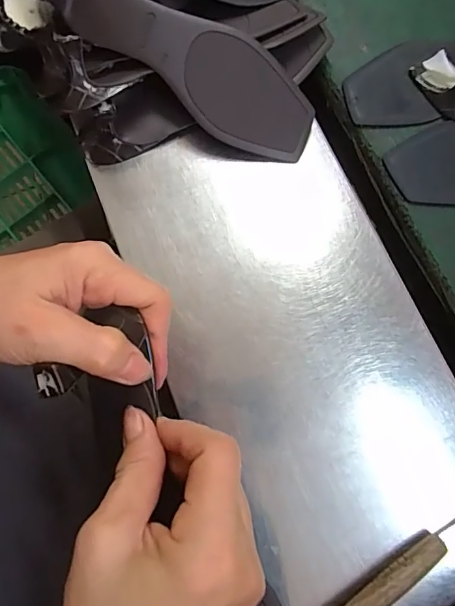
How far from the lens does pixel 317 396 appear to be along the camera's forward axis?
34.6 centimetres

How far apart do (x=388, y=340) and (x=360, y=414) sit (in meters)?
0.059

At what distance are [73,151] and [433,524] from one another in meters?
0.589

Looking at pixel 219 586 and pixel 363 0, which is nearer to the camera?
pixel 219 586

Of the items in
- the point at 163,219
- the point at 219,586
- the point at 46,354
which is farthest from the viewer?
the point at 163,219

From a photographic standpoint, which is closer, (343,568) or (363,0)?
(343,568)

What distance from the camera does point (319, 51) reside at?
0.400m

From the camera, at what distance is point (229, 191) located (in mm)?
377

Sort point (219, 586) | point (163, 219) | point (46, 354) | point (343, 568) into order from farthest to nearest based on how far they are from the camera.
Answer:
point (163, 219)
point (343, 568)
point (46, 354)
point (219, 586)

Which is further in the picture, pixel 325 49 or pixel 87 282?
pixel 325 49

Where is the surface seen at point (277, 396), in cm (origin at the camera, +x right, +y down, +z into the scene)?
(3.7, 6.6, 34.7)

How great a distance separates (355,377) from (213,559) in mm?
190

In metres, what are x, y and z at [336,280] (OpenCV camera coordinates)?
(0.086, -0.019, 0.362)

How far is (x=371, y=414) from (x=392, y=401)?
0.75 inches

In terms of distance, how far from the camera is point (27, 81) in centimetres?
67.3

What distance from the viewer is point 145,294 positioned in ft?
0.799

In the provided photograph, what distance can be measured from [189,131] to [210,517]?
29.7 cm

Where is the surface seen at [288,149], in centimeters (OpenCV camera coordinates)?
(5.2, -13.1, 37.8)

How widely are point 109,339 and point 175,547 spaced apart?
0.298ft

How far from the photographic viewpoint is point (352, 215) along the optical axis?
37.3 cm

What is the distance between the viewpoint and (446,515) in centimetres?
33.1

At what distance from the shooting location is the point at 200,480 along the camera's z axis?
20.9 cm

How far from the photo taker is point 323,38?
398 mm
